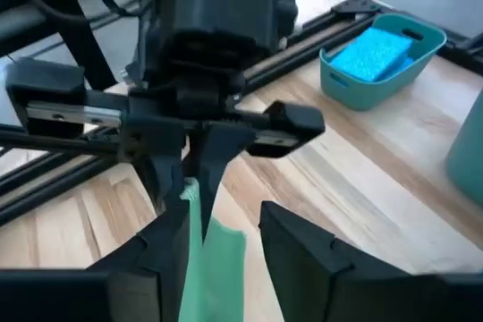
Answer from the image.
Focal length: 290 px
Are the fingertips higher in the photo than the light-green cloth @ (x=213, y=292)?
Yes
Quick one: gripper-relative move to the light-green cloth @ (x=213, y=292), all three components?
Left 0.003 metres, then down 0.070 metres, then forward 0.032 metres
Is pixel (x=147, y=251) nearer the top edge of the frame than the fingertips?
No
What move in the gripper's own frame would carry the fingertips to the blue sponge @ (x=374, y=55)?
Right 0.234 metres, then up 0.055 metres, then forward 0.335 metres
